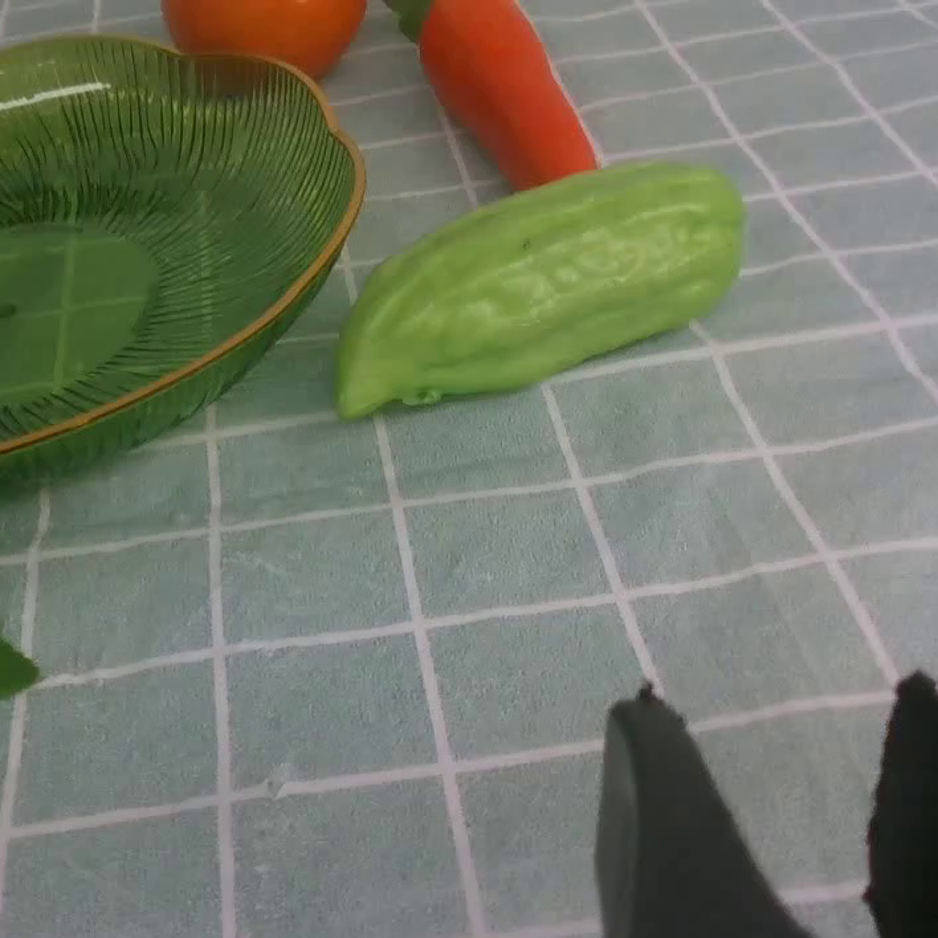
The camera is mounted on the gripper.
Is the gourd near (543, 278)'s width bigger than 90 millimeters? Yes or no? No.
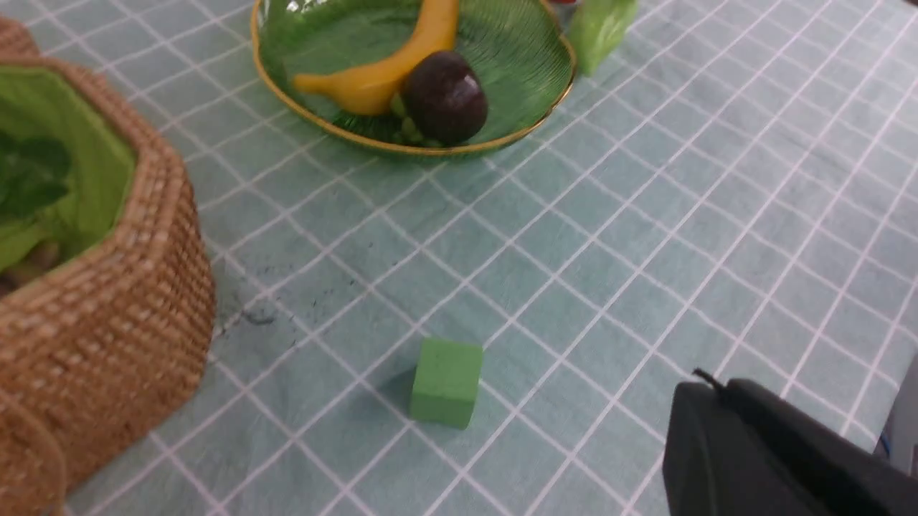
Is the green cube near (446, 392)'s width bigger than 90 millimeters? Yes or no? No.
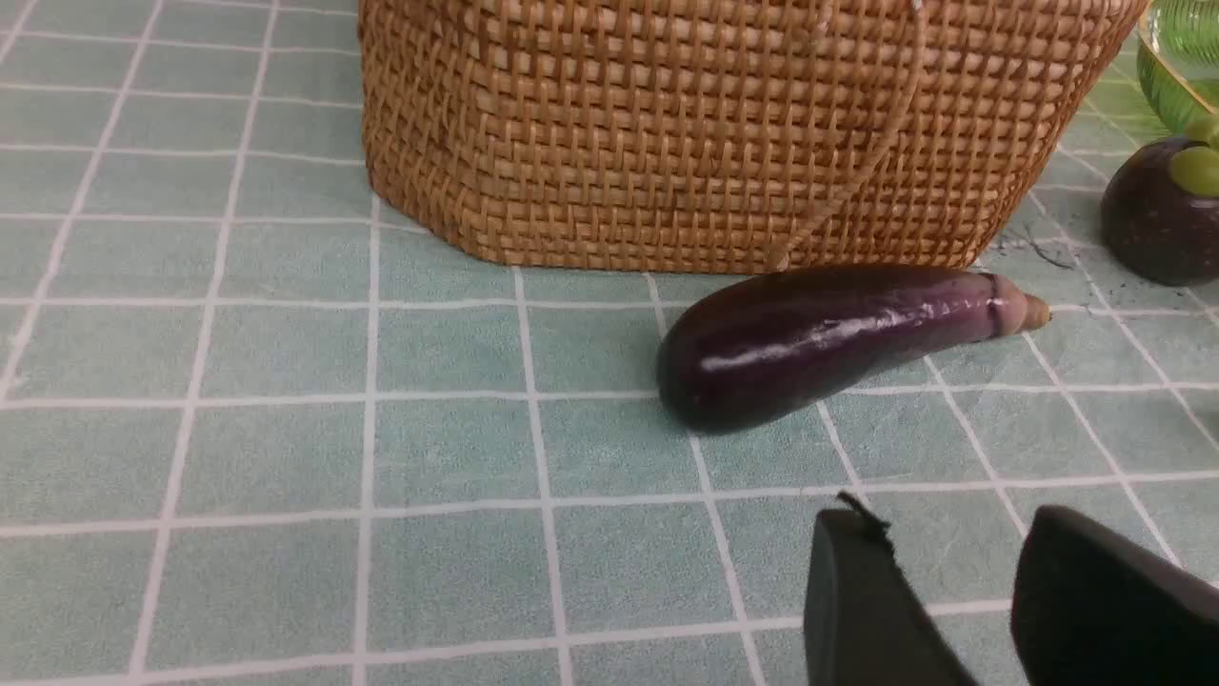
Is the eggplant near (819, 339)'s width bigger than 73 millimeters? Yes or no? No.
